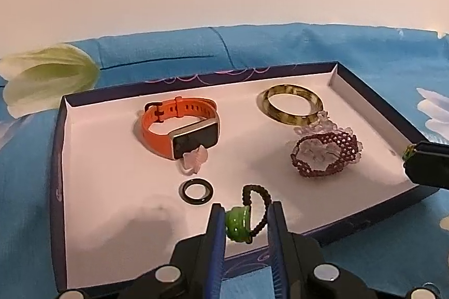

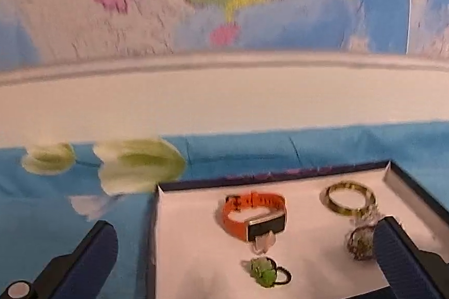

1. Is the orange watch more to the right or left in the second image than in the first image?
Right.
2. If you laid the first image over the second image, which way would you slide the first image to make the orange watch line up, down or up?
Down.
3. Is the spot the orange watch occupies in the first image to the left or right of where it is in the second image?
Left.
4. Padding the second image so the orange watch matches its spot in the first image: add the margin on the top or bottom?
Bottom.
